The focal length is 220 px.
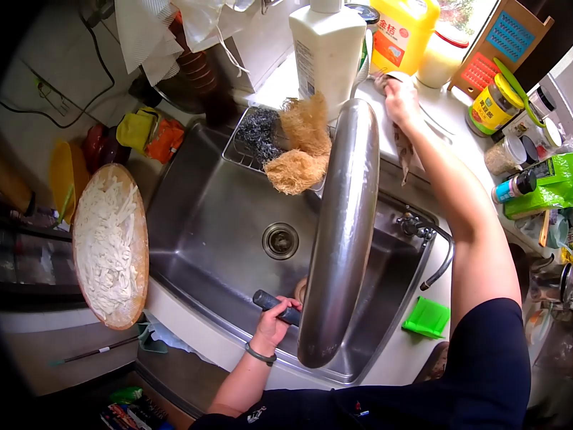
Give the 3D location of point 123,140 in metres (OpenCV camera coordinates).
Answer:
(-0.497, -0.211, 0.500)

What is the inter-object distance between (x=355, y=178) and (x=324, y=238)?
0.029 m

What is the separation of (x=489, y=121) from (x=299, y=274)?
637 millimetres

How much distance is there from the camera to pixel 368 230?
87mm

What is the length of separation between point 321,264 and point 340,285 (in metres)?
0.012

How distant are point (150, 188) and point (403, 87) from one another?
0.636 meters

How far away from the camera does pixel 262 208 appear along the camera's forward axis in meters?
0.691

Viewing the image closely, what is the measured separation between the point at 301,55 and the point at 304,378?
1.984 feet

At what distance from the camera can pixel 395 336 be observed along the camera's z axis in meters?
0.373

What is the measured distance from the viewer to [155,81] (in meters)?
0.258

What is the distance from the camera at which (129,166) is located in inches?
20.59

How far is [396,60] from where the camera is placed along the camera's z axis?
325 mm

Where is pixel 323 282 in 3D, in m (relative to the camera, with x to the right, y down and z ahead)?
(0.015, 0.028, 0.088)

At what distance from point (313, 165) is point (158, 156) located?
0.436m

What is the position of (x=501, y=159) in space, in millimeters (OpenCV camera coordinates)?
(411, -106, 263)

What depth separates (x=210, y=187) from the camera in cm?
72.5

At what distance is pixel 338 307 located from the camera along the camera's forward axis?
0.293 ft

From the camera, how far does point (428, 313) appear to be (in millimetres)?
355
